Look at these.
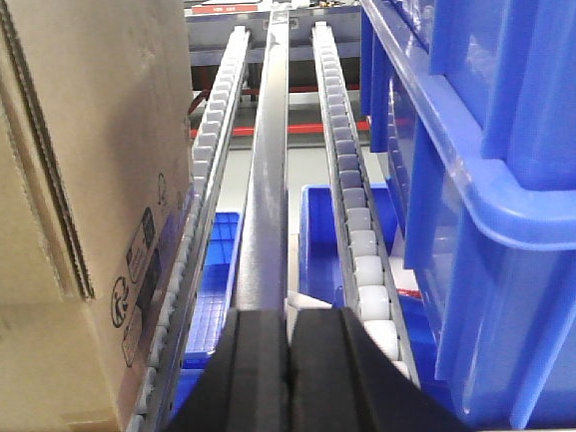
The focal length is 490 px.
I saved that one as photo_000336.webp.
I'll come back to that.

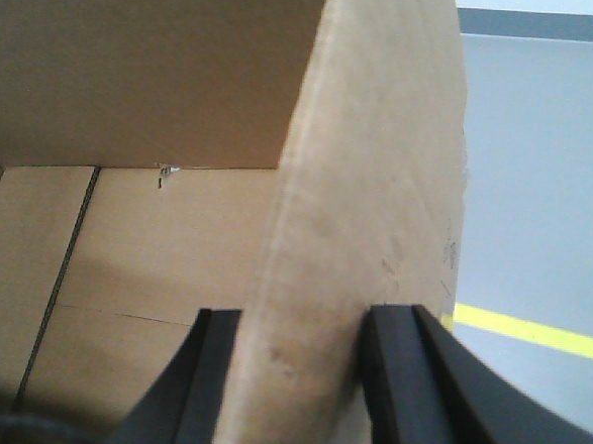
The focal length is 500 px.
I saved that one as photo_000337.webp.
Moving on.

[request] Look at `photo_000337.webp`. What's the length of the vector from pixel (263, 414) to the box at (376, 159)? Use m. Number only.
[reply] 0.059
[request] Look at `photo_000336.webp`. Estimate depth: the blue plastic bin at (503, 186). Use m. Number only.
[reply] 0.188
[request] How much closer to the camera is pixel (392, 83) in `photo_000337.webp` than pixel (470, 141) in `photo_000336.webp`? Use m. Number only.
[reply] 0.098
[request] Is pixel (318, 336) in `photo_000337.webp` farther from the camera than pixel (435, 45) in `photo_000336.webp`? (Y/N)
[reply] N
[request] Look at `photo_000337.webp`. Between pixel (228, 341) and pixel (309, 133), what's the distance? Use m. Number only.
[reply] 0.041
